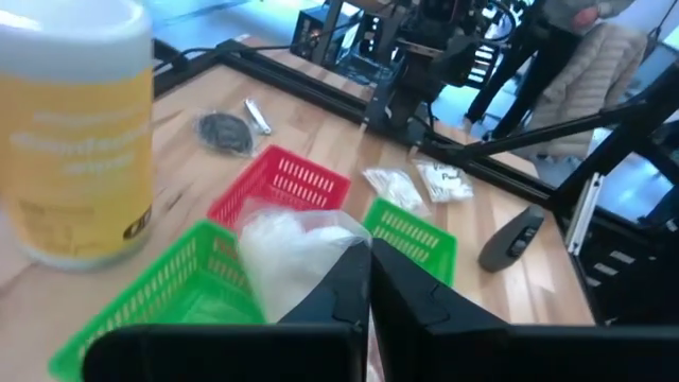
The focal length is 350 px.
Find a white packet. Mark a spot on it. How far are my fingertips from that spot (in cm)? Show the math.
Where the fingertips would meet: at (373, 254), depth ≈ 11.0 cm
White packet: at (389, 180), depth ≈ 53.7 cm
Forward = object depth - fingertip depth = 53.7 - 11.0 = 42.7 cm
Right of the fingertips ≈ 6.5 cm
Down from the fingertips ≈ -4.0 cm
Distance = √(forward² + right² + down²) = √(42.7² + 6.5² + (-4.0)²) = 43.4 cm
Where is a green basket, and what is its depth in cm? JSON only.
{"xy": [192, 288], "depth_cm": 32.4}
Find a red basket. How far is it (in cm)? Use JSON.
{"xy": [283, 179], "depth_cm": 45.3}
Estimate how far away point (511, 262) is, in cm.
45.9
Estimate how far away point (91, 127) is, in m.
0.219
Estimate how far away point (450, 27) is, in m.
0.442
